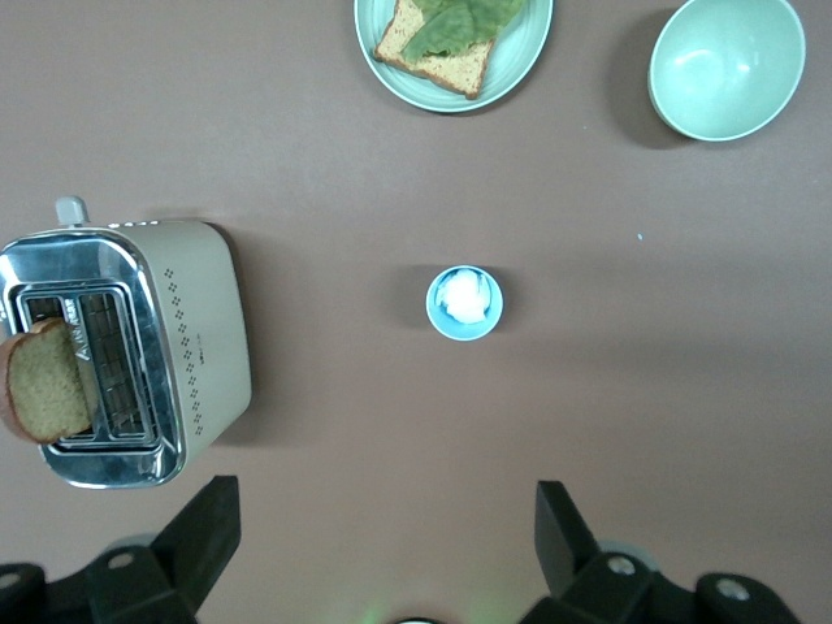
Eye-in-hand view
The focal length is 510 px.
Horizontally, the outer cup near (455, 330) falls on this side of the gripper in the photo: right
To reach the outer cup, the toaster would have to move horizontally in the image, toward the right.
